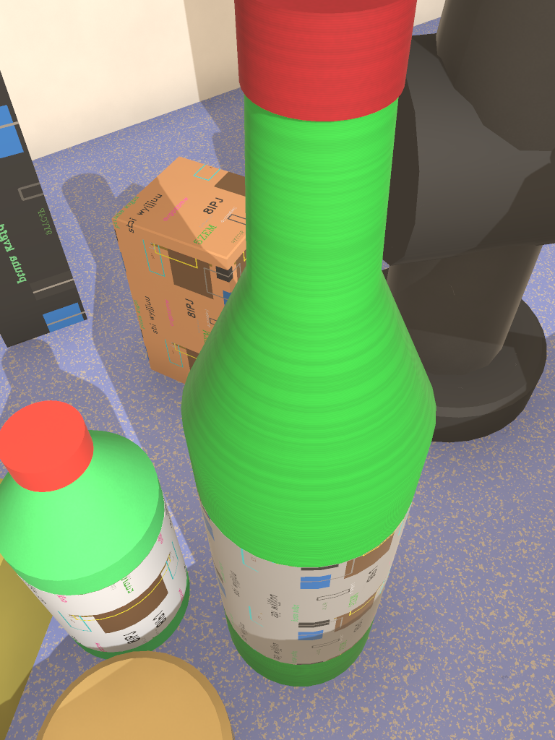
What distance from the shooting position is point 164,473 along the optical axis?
389mm

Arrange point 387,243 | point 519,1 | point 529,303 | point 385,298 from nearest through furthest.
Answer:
point 385,298 < point 519,1 < point 387,243 < point 529,303

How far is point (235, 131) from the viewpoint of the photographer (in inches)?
24.66

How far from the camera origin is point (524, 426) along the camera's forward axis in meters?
0.408

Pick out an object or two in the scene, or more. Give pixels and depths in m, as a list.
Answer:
- bottle (90, 531): 0.236 m

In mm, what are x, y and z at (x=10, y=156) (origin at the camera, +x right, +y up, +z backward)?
(-149, 120, -360)

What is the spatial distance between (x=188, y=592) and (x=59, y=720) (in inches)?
3.40

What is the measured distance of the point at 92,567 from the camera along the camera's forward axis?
0.239 m

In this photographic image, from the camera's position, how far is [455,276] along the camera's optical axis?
0.330 meters

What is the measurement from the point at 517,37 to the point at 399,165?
0.070 metres

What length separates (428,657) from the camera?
322 millimetres

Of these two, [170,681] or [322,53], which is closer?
[322,53]

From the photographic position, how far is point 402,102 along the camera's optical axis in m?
0.267

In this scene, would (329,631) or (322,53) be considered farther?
(329,631)

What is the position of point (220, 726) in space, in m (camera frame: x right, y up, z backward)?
(-0.024, -0.151, -0.272)

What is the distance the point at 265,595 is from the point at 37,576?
0.087 metres

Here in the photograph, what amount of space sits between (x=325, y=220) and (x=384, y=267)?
390 millimetres

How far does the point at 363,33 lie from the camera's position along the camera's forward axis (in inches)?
3.82
